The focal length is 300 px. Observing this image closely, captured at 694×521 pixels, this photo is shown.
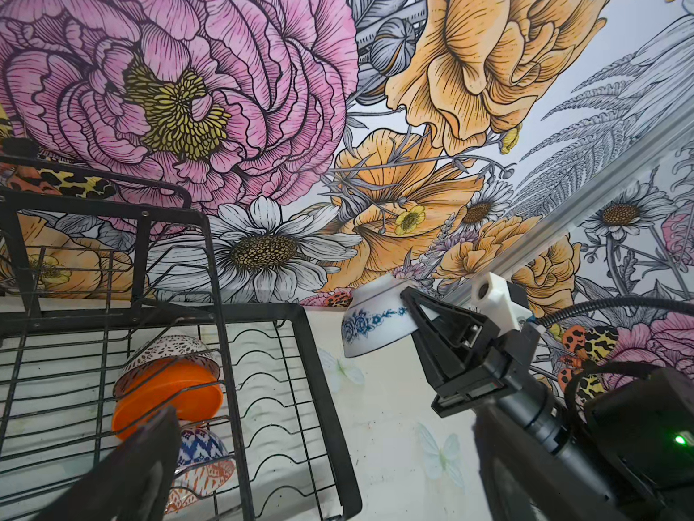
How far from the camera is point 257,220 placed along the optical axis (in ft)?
1.395

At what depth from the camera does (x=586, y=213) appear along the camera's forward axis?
640mm

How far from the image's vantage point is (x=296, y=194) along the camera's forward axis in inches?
16.24

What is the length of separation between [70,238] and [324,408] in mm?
402

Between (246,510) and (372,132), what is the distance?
0.364 m

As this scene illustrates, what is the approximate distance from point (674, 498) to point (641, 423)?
4.3 cm

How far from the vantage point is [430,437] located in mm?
592

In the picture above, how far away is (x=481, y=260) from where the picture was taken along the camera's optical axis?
74.0 centimetres

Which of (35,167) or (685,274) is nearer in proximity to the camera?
(35,167)

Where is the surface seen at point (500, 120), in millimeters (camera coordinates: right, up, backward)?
(215, 185, -434)

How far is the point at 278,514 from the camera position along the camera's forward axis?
1.237 ft

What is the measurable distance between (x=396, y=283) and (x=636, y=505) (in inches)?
8.67

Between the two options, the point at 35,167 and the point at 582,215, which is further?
the point at 582,215

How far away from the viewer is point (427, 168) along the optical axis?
17.99 inches

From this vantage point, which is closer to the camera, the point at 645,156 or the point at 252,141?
the point at 252,141

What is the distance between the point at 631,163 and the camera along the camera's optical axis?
22.74 inches

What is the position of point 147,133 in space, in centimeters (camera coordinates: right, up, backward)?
(-20.5, 12.2, -29.5)

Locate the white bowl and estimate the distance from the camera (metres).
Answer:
[370, 325], 0.291 metres
